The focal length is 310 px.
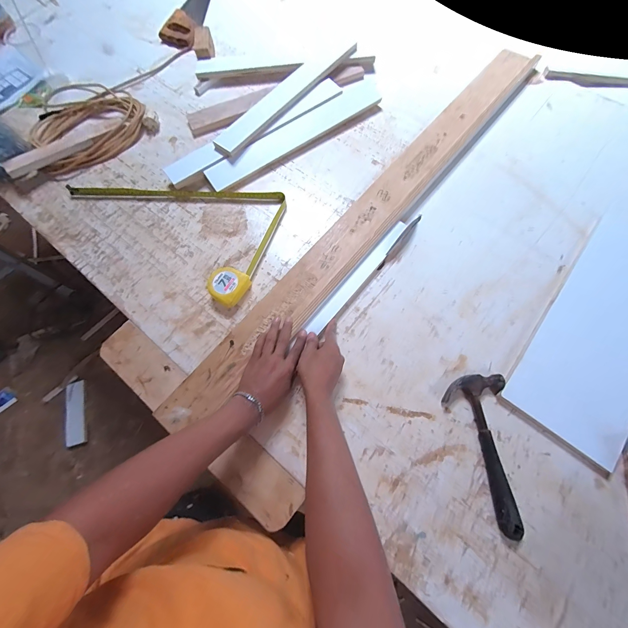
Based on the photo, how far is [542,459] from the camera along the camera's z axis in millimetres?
522

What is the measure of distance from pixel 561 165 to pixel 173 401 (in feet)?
3.33

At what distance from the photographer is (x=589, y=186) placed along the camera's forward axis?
71.1cm

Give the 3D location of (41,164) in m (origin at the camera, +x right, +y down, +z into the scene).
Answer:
(-0.677, -0.373, 0.759)

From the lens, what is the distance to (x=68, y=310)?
1.47 m

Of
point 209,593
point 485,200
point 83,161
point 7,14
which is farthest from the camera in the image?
point 7,14

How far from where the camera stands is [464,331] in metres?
0.60

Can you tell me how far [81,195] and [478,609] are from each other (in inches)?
44.37

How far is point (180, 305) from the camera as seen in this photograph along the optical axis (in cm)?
64.4

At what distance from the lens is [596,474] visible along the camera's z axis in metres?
0.51

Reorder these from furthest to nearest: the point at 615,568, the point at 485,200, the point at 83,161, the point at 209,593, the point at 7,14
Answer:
the point at 7,14, the point at 83,161, the point at 485,200, the point at 615,568, the point at 209,593

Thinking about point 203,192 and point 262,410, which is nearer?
point 262,410

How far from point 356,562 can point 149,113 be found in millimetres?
1040

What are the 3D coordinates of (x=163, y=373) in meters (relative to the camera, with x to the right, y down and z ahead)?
(-0.294, 0.116, 0.595)

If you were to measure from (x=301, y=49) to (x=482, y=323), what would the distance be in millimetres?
978

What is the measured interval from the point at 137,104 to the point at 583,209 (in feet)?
3.68

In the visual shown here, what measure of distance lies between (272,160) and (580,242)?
2.356ft

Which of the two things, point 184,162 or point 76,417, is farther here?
point 76,417

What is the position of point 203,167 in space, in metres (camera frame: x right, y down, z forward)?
(-0.261, -0.347, 0.723)

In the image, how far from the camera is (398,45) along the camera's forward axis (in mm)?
936

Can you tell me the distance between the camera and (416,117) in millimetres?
790

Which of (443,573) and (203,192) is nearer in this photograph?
(443,573)

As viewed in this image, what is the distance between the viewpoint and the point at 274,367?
1.729 feet
